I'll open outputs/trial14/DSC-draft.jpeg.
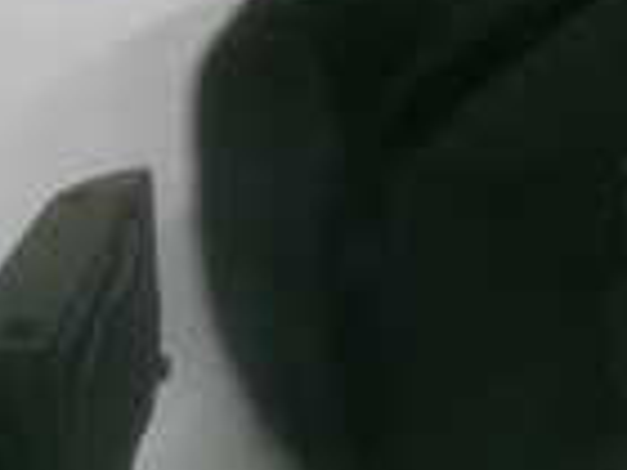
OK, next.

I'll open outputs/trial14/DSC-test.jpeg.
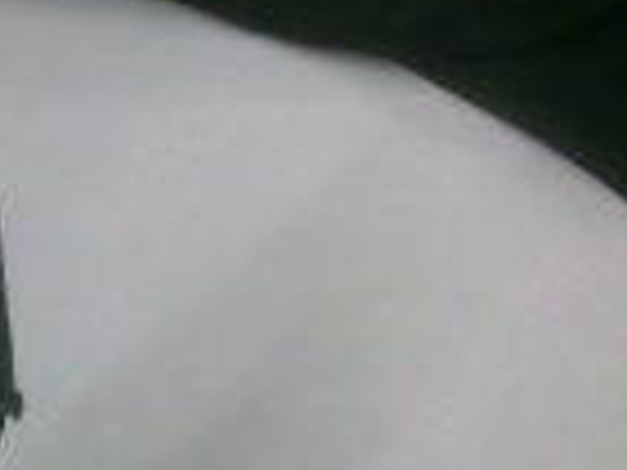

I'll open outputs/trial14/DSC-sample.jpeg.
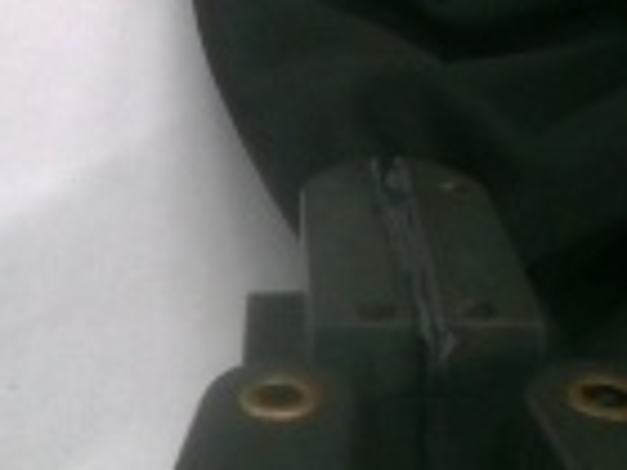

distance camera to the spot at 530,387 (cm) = 7.4
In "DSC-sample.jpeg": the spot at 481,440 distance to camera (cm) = 7.9
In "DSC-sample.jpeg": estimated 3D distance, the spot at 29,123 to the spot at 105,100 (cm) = 1.3
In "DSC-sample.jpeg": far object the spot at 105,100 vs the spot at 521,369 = spot at 105,100
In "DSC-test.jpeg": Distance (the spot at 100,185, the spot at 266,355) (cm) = 4.6
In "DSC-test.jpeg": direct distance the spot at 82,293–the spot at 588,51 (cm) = 11.9
